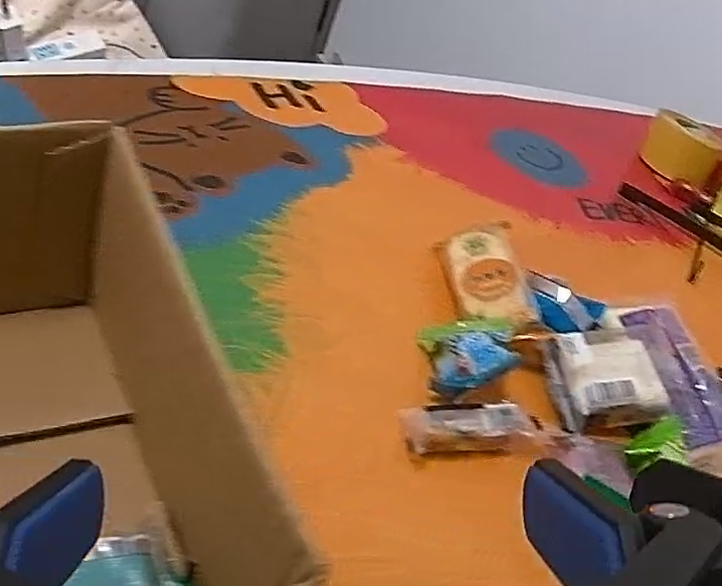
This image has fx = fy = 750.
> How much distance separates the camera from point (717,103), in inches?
43.2 inches
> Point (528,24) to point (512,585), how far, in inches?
54.7 inches
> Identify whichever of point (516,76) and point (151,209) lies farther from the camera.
point (516,76)
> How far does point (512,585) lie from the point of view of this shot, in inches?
12.1 inches
